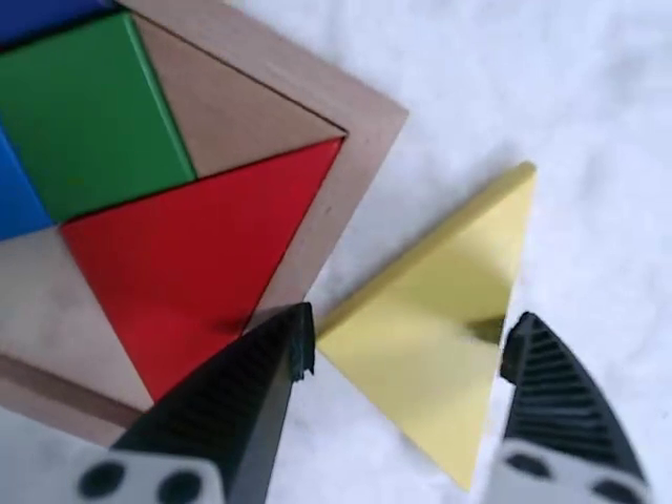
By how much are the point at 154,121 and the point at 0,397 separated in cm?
9.5

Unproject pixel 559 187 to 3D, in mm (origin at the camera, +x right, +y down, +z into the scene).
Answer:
(52, -16, 116)

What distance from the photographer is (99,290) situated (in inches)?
4.70

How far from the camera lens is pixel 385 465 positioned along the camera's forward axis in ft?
0.485

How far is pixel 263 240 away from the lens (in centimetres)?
11.3

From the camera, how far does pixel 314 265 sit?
0.115 metres

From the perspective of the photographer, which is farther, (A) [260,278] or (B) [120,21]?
(A) [260,278]

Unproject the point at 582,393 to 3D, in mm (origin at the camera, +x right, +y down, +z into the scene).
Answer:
(46, 27, 92)

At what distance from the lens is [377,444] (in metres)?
0.145

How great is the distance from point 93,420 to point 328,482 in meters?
0.072

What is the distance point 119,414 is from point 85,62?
0.312 ft

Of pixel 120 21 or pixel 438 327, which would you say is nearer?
pixel 120 21

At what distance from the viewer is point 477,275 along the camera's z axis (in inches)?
4.55

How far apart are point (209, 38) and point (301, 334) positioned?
0.225ft

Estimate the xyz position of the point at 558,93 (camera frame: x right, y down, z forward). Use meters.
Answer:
(0.048, -0.036, 0.108)

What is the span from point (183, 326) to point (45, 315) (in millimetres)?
41

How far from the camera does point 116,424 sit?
0.135 m

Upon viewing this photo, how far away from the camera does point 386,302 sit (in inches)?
4.68

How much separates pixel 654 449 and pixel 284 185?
135mm

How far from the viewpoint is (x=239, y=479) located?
0.076m
